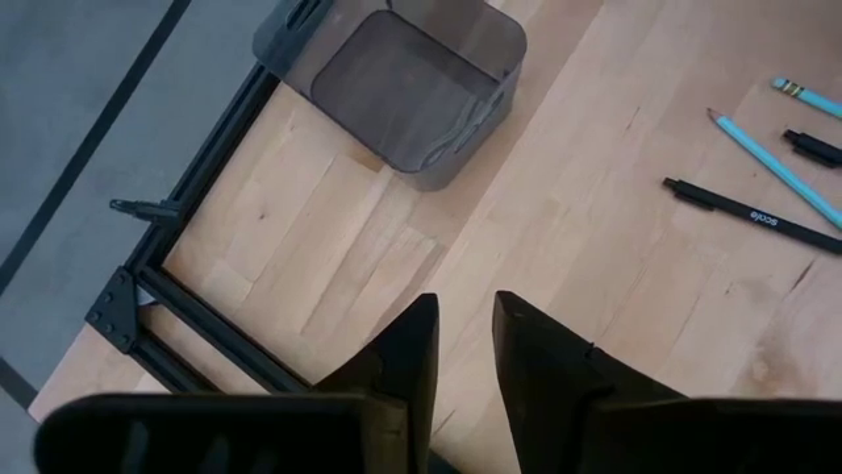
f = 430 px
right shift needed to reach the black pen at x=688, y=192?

yes

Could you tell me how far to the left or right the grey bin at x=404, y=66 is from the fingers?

left by 0.030 metres

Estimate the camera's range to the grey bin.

around 0.403 metres

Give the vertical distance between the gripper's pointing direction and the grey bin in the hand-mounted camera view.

up by 0.073 metres

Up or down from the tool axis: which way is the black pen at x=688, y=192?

down

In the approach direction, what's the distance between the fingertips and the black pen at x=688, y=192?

around 0.227 metres

